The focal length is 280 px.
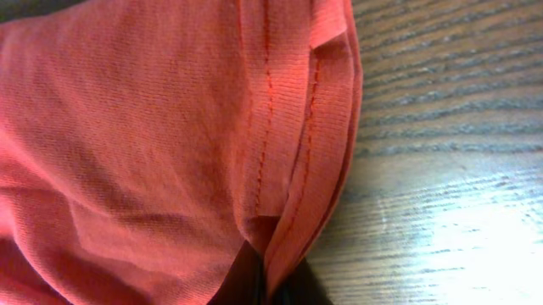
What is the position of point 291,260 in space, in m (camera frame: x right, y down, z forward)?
(0.006, 0.029, 0.074)

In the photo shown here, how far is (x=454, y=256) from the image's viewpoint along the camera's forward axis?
0.084 m

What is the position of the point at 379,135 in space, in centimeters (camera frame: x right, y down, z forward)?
(3.3, -0.5, 8.2)

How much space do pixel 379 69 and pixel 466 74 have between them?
0.073 feet

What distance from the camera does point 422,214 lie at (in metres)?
0.084

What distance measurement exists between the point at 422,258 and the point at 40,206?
137 millimetres

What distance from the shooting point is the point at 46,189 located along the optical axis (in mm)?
103

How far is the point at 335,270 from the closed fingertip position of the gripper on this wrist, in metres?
0.024

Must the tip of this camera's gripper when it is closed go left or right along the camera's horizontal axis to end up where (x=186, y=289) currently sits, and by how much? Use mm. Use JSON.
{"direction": "left", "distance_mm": 30}

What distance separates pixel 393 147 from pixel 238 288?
0.058m

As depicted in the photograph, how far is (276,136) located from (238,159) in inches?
0.52

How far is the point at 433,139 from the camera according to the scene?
79 mm

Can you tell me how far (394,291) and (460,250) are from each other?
2.5 centimetres

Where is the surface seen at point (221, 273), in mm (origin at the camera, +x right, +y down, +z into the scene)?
(-16, 42, 94)

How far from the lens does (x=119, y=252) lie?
3.86 inches

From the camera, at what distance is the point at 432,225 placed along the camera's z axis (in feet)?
0.276

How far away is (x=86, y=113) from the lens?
8.1cm

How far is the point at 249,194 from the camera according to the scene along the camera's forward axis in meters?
0.081

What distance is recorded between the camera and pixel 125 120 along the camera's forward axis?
8.1 cm

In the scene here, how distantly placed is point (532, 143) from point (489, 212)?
0.022m

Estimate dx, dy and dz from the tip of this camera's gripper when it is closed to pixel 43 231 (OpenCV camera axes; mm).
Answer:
(-84, -5, 7)
